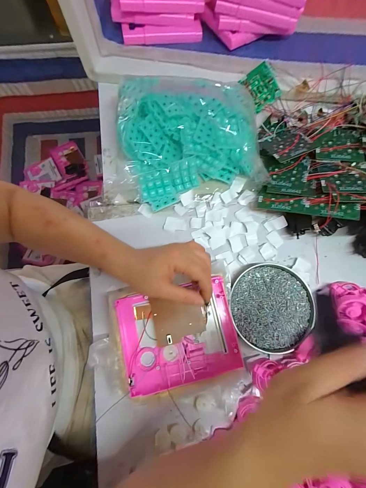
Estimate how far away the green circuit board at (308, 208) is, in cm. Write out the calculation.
Edge pixels: (256, 201), (360, 212)
Physical size ~ 17.1 cm
Size in the image = sqrt((360 - 256)**2 + (212 - 201)**2) = 105 px
Focal length ~ 210 px
Distance = focal length * physical size / size in the image = 210 * 17.1 / 105 = 34.2 cm
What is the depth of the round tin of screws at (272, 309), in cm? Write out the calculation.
Edge pixels: (272, 263), (272, 355)
Physical size ~ 15.1 cm
Size in the image = 355 - 263 = 92 px
Distance = focal length * physical size / size in the image = 210 * 15.1 / 92 = 34.5 cm
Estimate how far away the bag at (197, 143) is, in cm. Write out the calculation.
Edge pixels: (118, 143), (257, 143)
Physical size ~ 24.0 cm
Size in the image = 257 - 118 = 139 px
Distance = focal length * physical size / size in the image = 210 * 24.0 / 139 = 36.3 cm
